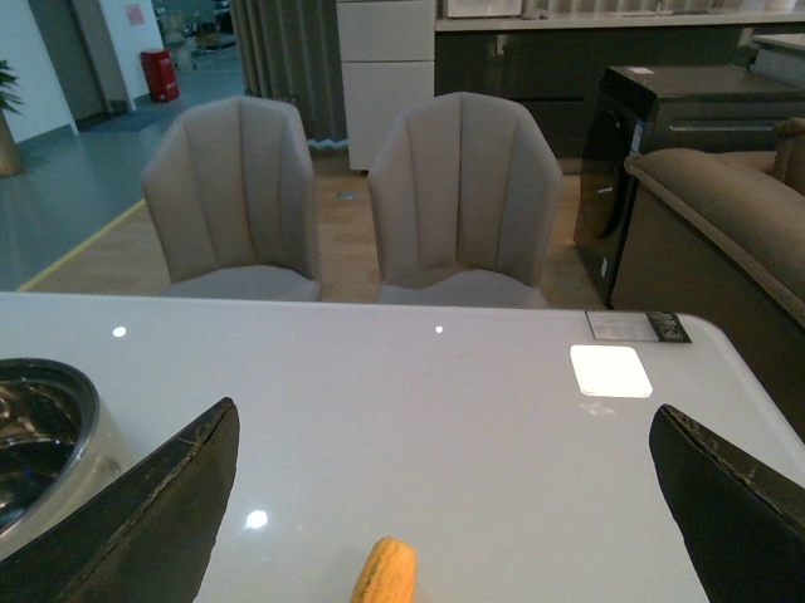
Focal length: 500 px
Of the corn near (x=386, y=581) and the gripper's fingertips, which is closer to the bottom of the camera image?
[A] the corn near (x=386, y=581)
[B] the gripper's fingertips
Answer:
[A]
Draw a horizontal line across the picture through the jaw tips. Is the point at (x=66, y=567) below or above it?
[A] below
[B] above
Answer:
[A]
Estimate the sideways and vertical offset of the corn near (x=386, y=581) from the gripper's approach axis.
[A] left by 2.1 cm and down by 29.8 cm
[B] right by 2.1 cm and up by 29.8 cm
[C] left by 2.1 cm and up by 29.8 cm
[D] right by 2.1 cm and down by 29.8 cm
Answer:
[A]
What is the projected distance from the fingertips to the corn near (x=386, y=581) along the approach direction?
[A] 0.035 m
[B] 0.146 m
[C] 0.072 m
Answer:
[B]
